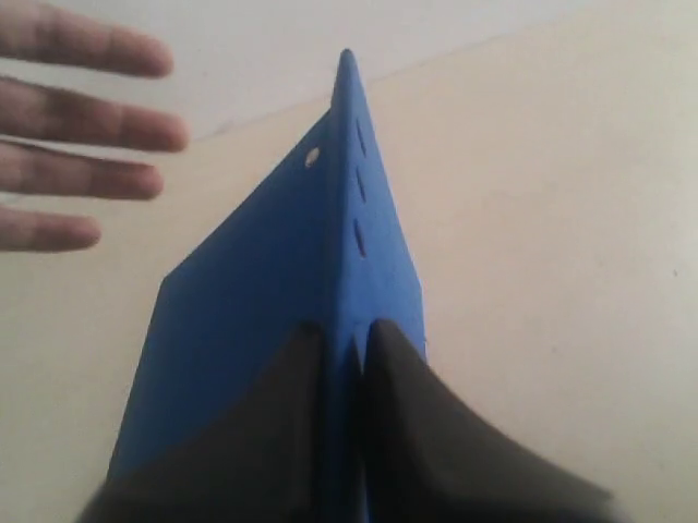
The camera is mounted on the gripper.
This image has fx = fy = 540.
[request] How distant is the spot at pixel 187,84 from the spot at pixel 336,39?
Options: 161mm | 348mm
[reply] 161mm
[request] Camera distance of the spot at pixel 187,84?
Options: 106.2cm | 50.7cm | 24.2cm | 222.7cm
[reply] 50.7cm
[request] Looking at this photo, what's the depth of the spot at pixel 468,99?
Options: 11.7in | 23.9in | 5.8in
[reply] 23.9in
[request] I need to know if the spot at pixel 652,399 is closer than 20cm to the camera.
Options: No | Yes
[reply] No
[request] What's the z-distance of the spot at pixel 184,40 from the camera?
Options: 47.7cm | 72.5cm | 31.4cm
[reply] 47.7cm
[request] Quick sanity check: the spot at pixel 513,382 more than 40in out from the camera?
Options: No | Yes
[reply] No
